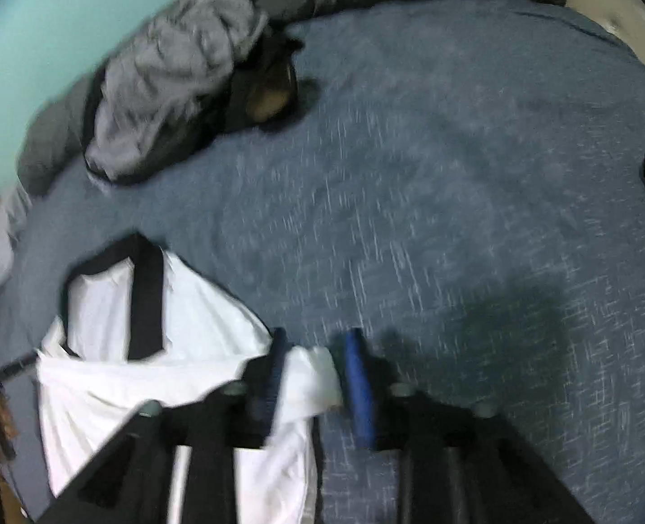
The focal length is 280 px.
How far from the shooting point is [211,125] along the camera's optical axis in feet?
0.908

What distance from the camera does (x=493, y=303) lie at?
0.139 meters

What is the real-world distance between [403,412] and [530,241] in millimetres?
144

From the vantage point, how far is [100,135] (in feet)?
0.990

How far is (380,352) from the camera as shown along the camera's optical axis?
15.1 centimetres

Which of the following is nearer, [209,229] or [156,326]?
[156,326]

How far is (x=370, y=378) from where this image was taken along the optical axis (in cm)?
9.0

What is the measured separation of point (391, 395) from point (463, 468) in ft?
0.112

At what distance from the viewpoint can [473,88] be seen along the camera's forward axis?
20.7cm

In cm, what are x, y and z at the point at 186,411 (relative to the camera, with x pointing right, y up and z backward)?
(-4.4, -4.8, -7.2)

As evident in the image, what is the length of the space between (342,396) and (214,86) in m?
0.372

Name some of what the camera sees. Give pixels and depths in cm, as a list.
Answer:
- blue bed cover [453, 182]: 17.9 cm
- black collar [147, 302]: 21.1 cm

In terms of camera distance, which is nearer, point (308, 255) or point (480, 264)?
point (480, 264)

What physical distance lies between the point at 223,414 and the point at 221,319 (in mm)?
120

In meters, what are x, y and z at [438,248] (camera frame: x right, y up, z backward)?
(0.073, 0.009, -0.164)

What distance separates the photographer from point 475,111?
19.6 centimetres

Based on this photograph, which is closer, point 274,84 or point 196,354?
point 196,354

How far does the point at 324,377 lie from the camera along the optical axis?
14.6 centimetres
